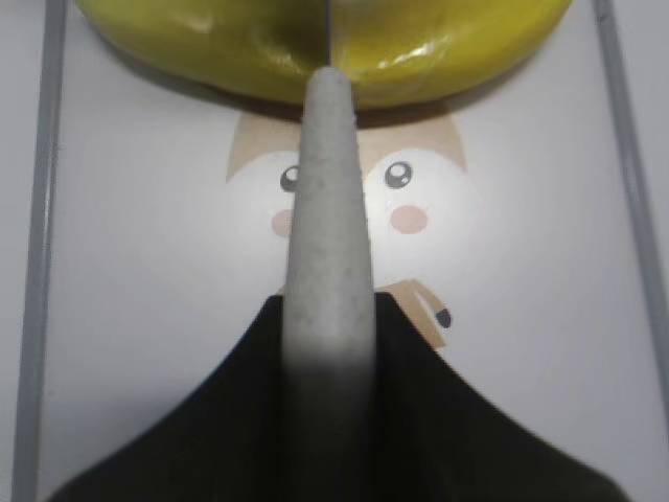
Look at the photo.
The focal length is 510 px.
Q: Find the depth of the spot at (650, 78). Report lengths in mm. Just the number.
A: 196
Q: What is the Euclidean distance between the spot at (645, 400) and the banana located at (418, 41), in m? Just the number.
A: 0.14
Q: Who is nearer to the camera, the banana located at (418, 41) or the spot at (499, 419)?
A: spot at (499, 419)
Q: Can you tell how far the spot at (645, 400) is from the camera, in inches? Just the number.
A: 7
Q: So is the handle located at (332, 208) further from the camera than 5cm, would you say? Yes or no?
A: Yes.
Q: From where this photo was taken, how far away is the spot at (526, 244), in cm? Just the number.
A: 18
